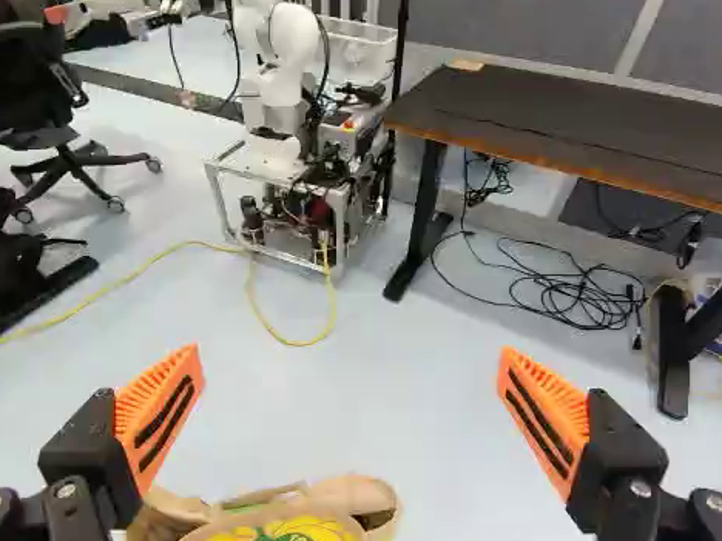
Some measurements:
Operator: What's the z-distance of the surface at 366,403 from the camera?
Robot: 3.4 feet
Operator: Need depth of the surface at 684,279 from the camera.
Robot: 4.3 feet
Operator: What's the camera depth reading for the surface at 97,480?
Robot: 0.4 feet
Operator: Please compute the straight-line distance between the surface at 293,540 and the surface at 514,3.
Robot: 5.2 feet
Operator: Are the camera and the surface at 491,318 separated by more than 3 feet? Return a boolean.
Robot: True
